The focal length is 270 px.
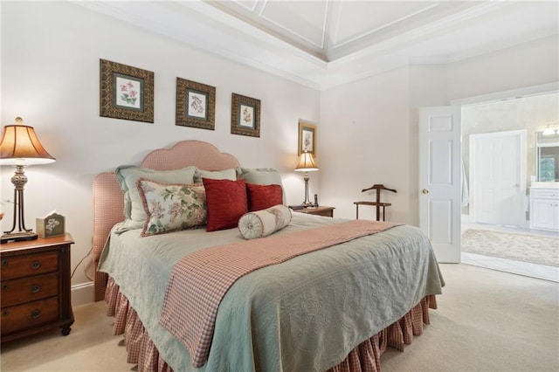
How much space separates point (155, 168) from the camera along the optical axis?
2.63 metres

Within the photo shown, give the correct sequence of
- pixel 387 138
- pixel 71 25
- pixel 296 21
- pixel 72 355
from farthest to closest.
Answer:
pixel 387 138, pixel 296 21, pixel 71 25, pixel 72 355

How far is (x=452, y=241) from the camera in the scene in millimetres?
3512

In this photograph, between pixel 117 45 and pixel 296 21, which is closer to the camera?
pixel 117 45

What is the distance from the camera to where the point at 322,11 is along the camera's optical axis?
3301 millimetres

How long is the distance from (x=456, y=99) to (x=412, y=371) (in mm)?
3324

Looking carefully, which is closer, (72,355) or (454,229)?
(72,355)

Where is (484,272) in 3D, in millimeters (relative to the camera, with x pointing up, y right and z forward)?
(-1002, 2361, 3145)

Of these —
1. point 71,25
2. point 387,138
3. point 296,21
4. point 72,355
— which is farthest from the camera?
point 387,138

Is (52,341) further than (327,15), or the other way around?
(327,15)

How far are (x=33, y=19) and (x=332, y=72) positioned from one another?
10.8 feet

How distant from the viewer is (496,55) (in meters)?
3.22

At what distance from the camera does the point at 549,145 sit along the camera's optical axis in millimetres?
5383

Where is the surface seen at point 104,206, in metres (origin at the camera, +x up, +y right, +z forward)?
(-0.18, -1.50, 2.34)

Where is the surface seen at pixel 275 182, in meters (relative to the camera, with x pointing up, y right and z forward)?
(0.03, -0.04, 2.98)

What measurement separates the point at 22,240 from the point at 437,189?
13.6 ft

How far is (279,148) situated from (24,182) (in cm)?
273

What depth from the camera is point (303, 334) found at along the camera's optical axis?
3.48ft

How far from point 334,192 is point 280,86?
1.85 meters

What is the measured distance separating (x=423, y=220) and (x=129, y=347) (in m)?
3.43

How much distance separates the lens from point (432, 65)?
3.58 m

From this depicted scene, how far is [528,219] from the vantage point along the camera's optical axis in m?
5.57

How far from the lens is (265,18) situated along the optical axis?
304 centimetres
